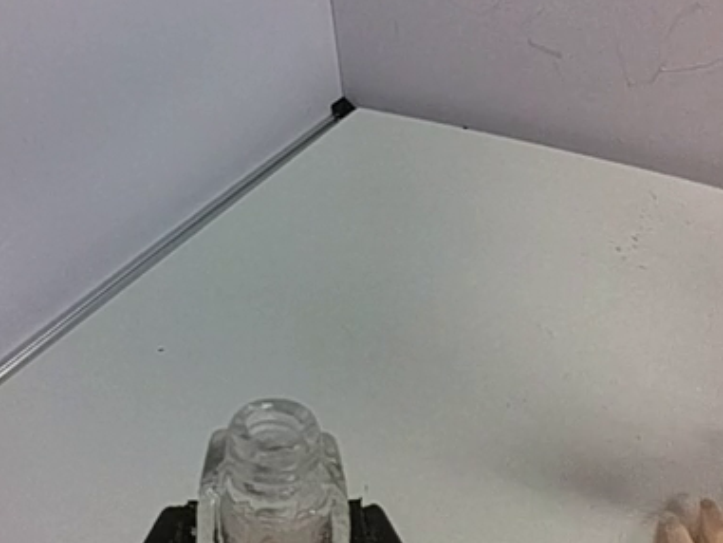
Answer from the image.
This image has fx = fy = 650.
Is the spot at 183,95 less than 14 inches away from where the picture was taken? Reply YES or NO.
NO.
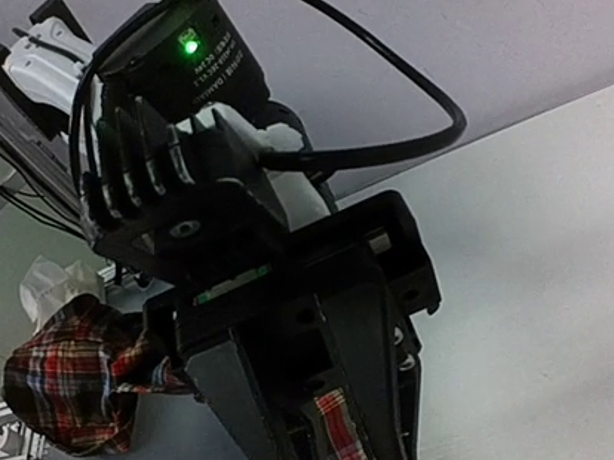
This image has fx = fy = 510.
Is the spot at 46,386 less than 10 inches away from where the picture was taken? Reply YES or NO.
NO.
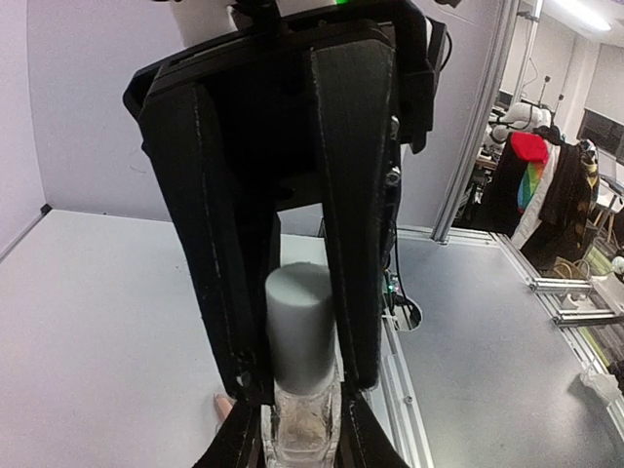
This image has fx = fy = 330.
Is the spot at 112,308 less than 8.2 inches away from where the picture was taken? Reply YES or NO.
NO.
